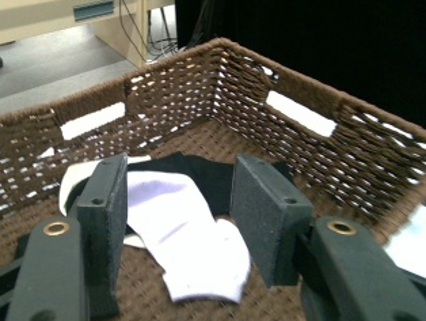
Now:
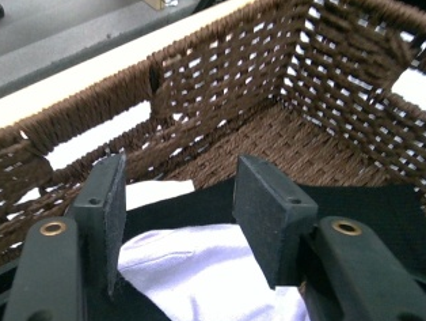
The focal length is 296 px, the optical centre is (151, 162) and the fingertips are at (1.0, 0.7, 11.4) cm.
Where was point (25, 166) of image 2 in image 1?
[49, 130]
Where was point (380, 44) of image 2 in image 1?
[256, 76]
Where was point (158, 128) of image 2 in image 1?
[128, 122]
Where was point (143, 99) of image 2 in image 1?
[119, 101]
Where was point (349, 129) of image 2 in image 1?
[253, 132]
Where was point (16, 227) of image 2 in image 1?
[37, 174]
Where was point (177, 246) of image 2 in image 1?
[135, 180]
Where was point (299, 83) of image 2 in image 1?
[223, 104]
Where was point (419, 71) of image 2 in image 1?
[275, 90]
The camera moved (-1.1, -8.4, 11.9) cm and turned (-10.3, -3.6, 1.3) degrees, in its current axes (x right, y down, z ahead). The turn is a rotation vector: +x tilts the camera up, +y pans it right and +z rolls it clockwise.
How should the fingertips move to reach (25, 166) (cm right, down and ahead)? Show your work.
Same point in image 1: (49, 130)
Lens distortion: small
With the camera's turn undone = (49, 130) rotated by (10.3, 3.6, -1.3) degrees = (65, 78)
Disparity in y = 78 - 166 = -88 px
Pixels from centre = 78 - 162 = -84 px
Depth = (focal length * move down - pixels from centre * move ahead) / disparity = (296 * (-8.4) - (-84) * 11.9) / (-88) = (-2486.4 - (-999.6)) / (-88) = -1486.8 / (-88) = 16.9 cm
Right of the camera = (x - centre x) * depth / focal length = (25 - 151) * 16.9 / 296 = -7.2 cm
Down from the camera = (y - centre y) * depth / focal length = (166 - 162) * 16.9 / 296 = 0.2 cm
From the fingertips = (right, down, depth) - fingertips = (-7.2, 0.2, 16.9) - (1.0, 0.7, 11.4) = (-8.2, -0.5, 5.5) cm
Between the fingers? no
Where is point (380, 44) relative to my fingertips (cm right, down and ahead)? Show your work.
Same point in image 1: (256, 76)
Lens distortion: small
With the camera's turn undone = (256, 76) rotated by (10.3, 3.6, -1.3) degrees = (284, 8)
Disparity in x = 284 - 380 = -96 px
Pixels from centre = 284 - 151 = 133 px
Depth = (focal length * move right - pixels from centre * move ahead) / disparity = (296 * (-1.1) - 133 * 11.9) / (-96) = (-325.6 - 1582.7) / (-96) = -1908.3 / (-96) = 19.9 cm
Right of the camera ~ 15.6 cm
Down from the camera ~ -8.0 cm
From the fingertips = (right, down, depth) - fingertips = (15.6, -8.0, 19.9) - (1.0, 0.7, 11.4) = (14.6, -8.7, 8.5) cm
Between the fingers? no
